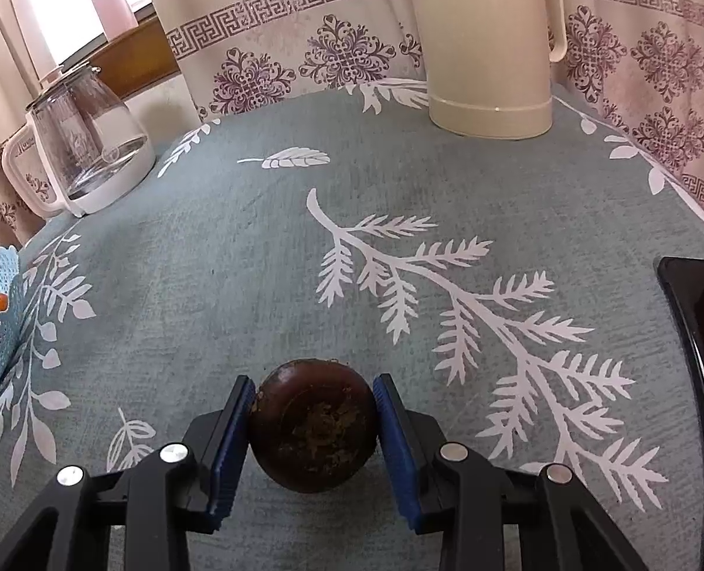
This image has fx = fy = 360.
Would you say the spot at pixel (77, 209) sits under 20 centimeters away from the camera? nope
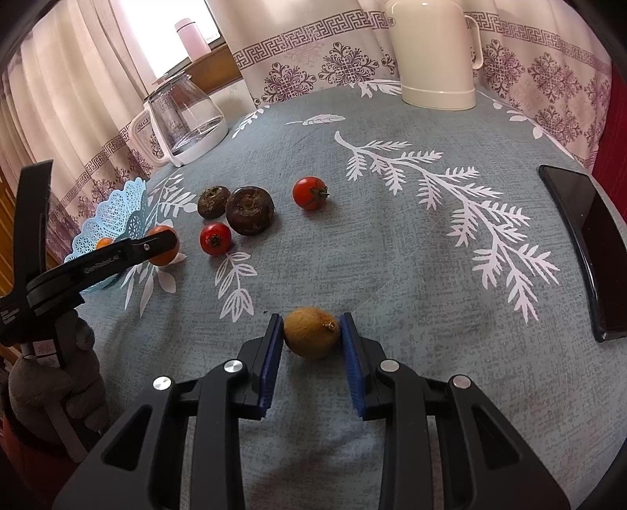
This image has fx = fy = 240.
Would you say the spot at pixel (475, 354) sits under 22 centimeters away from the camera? yep
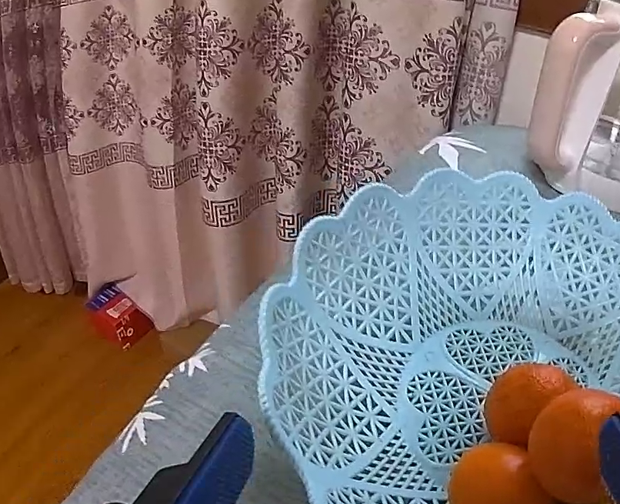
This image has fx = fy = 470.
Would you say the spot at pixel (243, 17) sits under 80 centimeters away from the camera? yep
